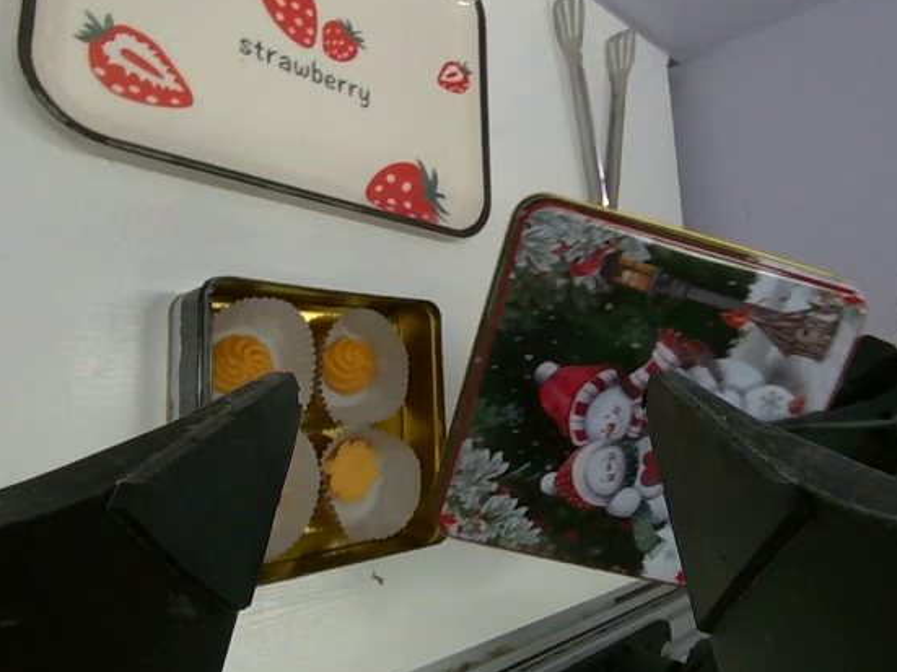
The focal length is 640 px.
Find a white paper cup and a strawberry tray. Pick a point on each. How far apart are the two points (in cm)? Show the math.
White paper cup: pixel (269, 319), depth ≈ 40.7 cm
Strawberry tray: pixel (293, 54), depth ≈ 46.4 cm
Gap in the image plane ≈ 19.4 cm
Depth gap = 46.4 − 40.7 = 5.7 cm
Distance = √(gap in the image plane² + depth gap²) = √(19.4² + 5.7²) = 20.2 cm
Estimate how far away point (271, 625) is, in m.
0.395
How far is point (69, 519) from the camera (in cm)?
7.0
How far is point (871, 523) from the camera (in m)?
0.061
